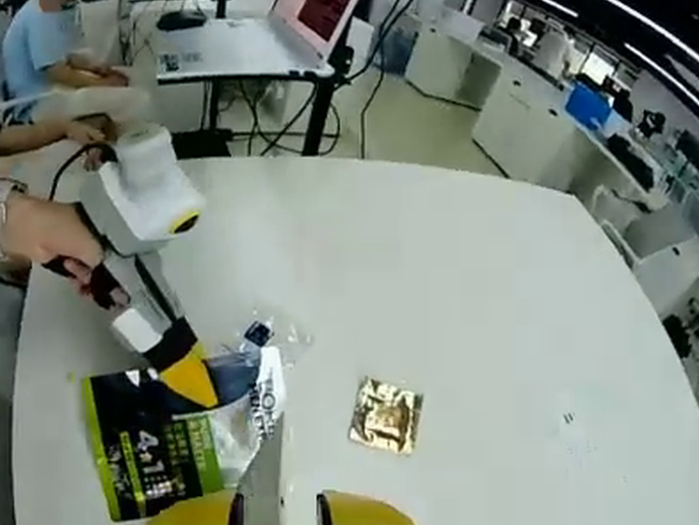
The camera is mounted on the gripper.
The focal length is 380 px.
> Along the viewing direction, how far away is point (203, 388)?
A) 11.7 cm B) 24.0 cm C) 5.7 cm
B)
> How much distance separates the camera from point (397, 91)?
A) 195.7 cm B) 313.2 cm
B)
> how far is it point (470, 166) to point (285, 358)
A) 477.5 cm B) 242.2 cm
B)
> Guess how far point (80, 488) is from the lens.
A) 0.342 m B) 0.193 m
B)
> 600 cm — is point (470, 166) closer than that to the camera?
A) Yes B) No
A)
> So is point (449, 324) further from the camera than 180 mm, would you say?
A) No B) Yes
B)
